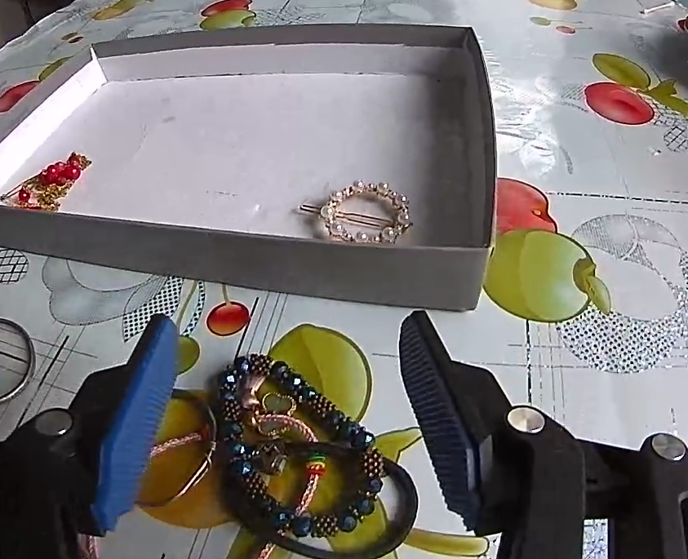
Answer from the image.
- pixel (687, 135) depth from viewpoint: 264 mm
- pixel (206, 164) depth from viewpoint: 270 mm
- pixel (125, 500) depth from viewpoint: 75 mm
